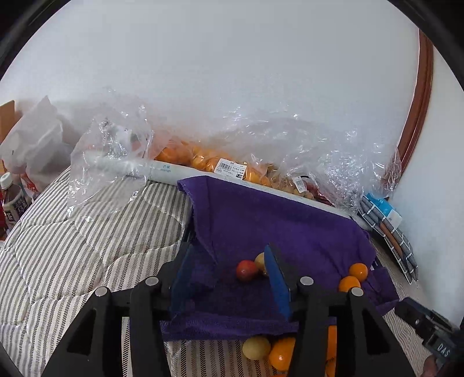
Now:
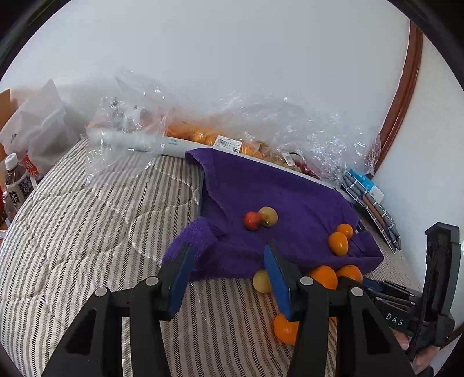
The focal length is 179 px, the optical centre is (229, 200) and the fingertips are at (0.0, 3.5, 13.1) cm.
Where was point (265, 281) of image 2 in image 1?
[258, 348]
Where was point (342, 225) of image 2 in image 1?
[356, 265]
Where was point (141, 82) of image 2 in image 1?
[123, 102]
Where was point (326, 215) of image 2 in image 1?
[339, 249]
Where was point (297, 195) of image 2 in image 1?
[306, 229]
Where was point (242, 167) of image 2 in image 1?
[242, 199]
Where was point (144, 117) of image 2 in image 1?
[134, 140]
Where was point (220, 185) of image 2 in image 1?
[214, 221]
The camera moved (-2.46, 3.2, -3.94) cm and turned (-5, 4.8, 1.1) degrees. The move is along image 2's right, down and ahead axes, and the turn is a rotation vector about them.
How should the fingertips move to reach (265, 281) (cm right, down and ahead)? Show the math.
Match in image 1: (258, 348)
Lens distortion: too large to triangulate
Estimated depth ≈ 15.4 cm
Right of the camera ≈ 3.4 cm
Down from the camera ≈ 7.6 cm
From the fingertips = (right, down, depth) - fingertips = (3.4, 7.6, 15.4) - (0.0, 3.5, 13.1) = (3.4, 4.1, 2.3) cm
Is that point where the fingertips would close? no
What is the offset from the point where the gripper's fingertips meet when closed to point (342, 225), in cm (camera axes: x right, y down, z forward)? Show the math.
Match in image 1: (356, 265)
Lens distortion: too large to triangulate
Estimated depth ≈ 27.1 cm
Right of the camera ≈ 20.1 cm
Down from the camera ≈ 4.4 cm
From the fingertips = (right, down, depth) - fingertips = (20.1, 4.4, 27.1) - (0.0, 3.5, 13.1) = (20.1, 0.9, 14.0) cm
Is that point where the fingertips would close? no
